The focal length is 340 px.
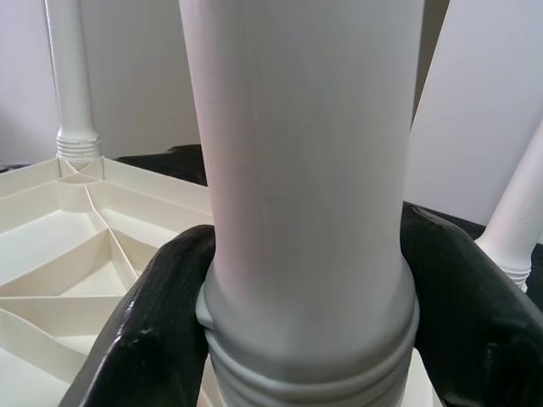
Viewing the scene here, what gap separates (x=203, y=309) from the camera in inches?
2.57

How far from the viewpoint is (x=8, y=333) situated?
216 mm

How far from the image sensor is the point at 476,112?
0.394 metres

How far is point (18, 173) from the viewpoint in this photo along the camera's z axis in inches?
14.14

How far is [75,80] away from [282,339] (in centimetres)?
40.8

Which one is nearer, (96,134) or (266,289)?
(266,289)

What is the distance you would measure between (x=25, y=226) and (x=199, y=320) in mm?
354

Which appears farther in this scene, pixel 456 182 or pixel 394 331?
pixel 456 182

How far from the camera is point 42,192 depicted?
14.49 inches

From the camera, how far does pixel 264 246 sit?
5.7 cm

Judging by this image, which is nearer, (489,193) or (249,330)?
(249,330)

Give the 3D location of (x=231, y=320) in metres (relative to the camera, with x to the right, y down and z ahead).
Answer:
(-0.008, 0.022, 0.062)

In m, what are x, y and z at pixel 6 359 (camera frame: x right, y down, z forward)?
(-0.163, 0.098, 0.209)

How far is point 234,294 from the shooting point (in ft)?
0.205

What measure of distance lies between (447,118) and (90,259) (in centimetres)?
41.5

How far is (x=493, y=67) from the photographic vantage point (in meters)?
0.381

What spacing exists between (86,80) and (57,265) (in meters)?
0.218

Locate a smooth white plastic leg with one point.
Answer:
(305,170)
